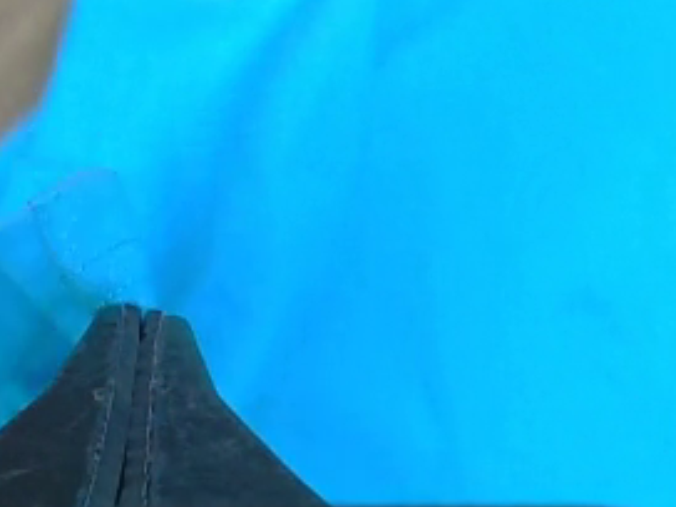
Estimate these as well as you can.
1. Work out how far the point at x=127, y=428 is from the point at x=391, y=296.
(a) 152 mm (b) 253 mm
a
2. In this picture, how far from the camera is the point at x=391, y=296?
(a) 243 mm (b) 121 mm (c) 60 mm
a
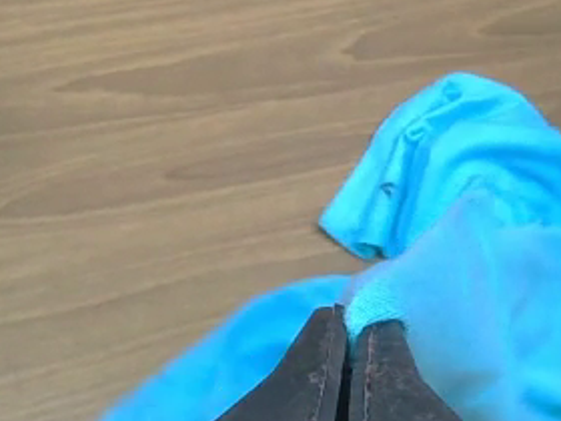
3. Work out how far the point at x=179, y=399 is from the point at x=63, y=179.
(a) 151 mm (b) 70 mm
a
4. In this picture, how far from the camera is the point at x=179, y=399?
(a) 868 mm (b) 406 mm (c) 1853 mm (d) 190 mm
b
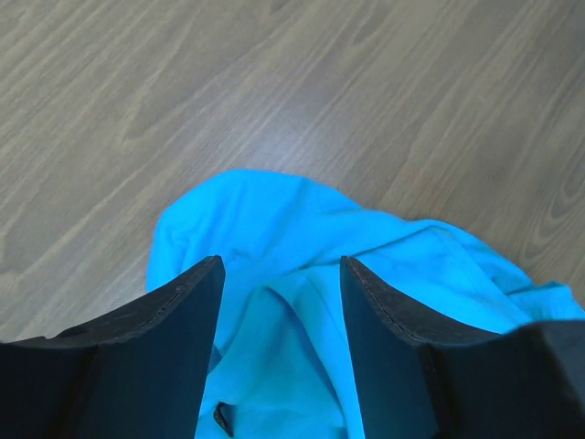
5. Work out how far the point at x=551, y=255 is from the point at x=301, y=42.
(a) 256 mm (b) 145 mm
a
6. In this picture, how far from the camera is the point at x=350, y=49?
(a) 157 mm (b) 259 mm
b
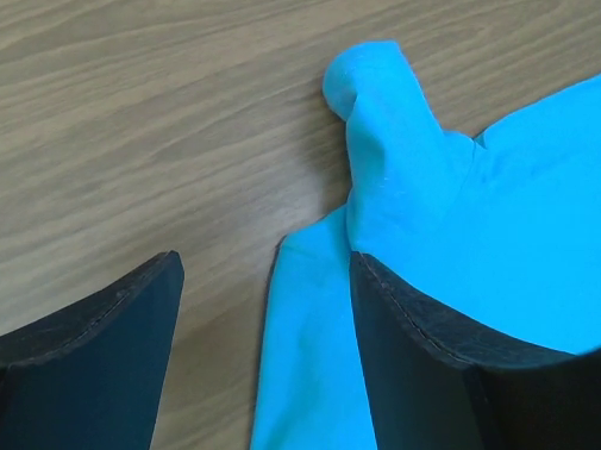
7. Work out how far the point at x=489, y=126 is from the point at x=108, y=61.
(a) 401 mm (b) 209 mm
b
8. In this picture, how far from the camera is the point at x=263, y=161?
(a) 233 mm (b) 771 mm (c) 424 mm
a
